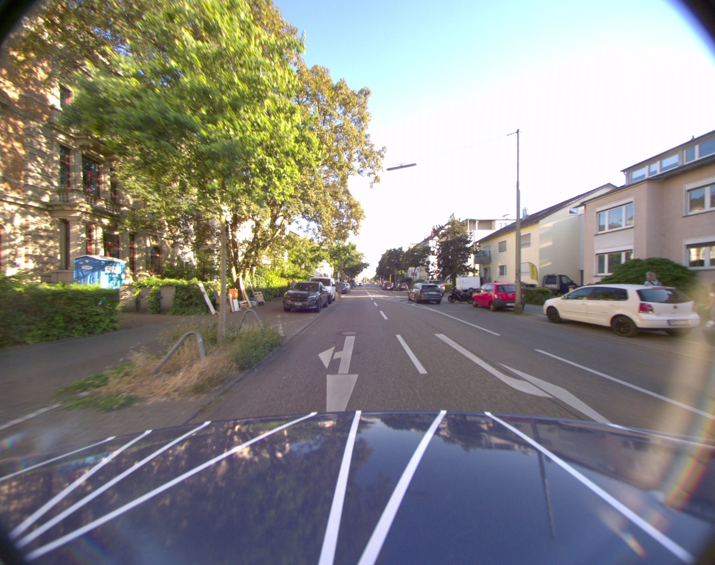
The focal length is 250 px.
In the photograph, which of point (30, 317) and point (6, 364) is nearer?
point (6, 364)

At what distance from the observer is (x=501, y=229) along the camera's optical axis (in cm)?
3709

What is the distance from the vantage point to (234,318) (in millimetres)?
10947

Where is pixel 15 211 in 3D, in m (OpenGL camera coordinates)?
(-14.36, 3.08, -10.49)

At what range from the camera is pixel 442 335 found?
24.5 feet

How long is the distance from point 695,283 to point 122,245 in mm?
30965

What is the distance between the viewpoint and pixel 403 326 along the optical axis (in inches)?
359

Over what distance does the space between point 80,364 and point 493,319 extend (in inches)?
511

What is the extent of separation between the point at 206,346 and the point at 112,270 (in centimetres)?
1035

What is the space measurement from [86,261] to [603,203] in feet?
100

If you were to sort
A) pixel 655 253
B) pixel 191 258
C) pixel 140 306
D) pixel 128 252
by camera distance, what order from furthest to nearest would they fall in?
pixel 191 258
pixel 655 253
pixel 128 252
pixel 140 306

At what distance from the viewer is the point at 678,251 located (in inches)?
577

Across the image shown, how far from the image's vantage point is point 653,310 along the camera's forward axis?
655cm

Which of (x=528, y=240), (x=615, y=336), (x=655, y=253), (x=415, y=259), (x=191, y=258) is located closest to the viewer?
(x=615, y=336)

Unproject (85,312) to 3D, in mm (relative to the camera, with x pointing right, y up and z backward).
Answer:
(-6962, -694, -6381)

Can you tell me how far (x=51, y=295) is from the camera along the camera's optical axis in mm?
5978

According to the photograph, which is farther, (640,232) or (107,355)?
(640,232)

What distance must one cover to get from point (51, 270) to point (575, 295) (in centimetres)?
2188

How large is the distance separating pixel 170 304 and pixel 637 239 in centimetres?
2668

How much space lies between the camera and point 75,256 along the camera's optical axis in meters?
11.6

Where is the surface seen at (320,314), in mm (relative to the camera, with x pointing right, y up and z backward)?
(-1951, -1520, -12905)

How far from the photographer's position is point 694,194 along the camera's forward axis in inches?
614

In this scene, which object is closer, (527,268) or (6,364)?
(6,364)
